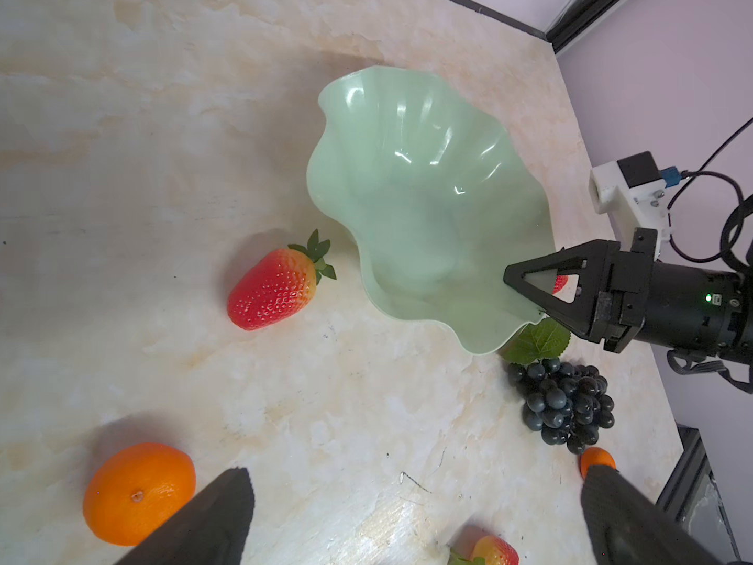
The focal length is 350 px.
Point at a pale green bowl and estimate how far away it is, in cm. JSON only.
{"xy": [423, 207], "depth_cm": 34.4}
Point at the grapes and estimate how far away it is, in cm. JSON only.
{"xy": [559, 401], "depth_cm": 32.9}
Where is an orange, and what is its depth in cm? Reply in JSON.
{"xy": [140, 493], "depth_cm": 16.4}
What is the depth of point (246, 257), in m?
0.246
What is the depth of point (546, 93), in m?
0.579
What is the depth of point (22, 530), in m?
0.162
